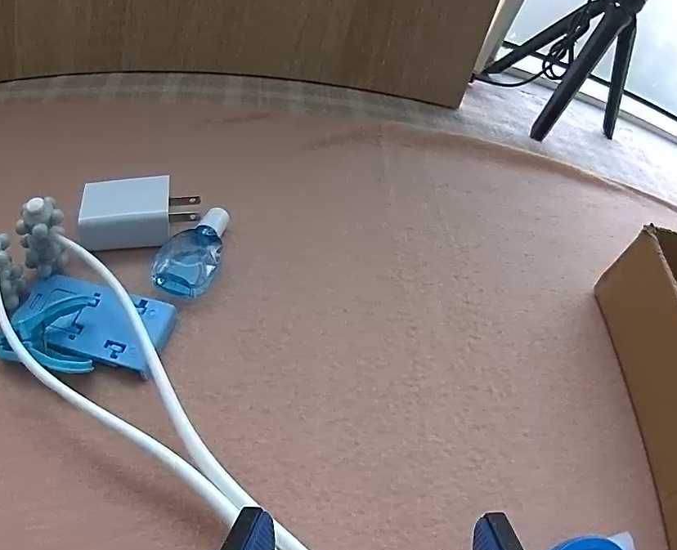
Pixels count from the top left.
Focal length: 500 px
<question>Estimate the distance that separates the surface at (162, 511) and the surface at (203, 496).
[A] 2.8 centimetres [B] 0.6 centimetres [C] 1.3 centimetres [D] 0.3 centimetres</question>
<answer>A</answer>
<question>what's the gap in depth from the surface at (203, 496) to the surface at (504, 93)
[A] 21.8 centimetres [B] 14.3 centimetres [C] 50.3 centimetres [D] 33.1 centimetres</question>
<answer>D</answer>
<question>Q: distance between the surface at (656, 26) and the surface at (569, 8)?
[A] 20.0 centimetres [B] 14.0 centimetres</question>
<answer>B</answer>
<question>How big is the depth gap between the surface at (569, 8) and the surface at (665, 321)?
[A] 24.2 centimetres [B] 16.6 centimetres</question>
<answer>A</answer>
